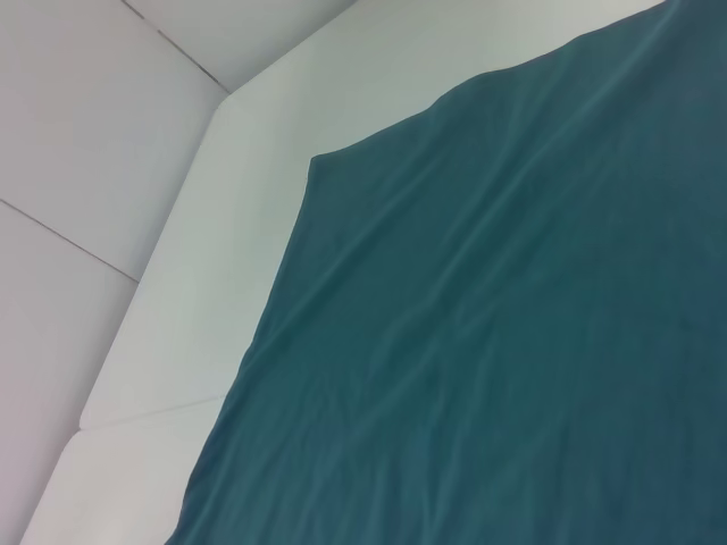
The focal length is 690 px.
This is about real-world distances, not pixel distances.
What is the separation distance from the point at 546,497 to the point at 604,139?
0.802 ft

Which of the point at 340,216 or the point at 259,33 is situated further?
the point at 259,33

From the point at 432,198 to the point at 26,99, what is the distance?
2.140ft

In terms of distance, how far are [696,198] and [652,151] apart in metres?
0.054

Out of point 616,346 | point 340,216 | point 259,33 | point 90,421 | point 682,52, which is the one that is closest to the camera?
point 616,346

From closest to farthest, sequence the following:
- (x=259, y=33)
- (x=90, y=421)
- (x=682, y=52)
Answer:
(x=682, y=52) < (x=90, y=421) < (x=259, y=33)

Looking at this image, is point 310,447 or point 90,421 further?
point 90,421

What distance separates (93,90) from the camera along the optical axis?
1003mm

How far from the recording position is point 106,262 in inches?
37.99

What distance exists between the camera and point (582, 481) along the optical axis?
1.134 ft

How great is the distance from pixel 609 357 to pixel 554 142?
190mm

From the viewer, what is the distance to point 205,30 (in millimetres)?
1065

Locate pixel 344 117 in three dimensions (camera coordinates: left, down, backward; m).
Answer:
(0.030, -0.182, -0.794)

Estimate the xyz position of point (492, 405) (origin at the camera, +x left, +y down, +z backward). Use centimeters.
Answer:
(-7.2, 7.8, -41.1)

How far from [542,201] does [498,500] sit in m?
0.207

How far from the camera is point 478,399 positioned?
0.421 meters

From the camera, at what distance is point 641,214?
41.2 cm

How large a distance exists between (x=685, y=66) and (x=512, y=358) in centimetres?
22.5

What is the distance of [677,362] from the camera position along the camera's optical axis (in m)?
0.346

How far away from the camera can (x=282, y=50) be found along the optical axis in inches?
41.94

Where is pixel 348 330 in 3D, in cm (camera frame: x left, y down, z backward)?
(1.8, 4.6, -55.4)

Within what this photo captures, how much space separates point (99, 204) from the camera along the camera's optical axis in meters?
0.975

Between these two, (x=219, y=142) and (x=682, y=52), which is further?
(x=219, y=142)
